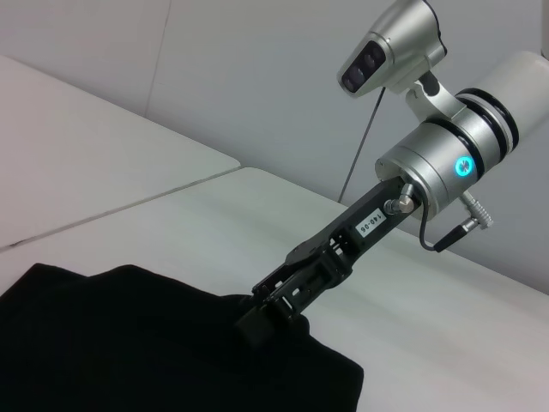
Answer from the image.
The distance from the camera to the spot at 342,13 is 29.4 inches.
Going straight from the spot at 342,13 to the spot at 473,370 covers 20.0 inches.
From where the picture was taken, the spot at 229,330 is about 16.0 inches away.
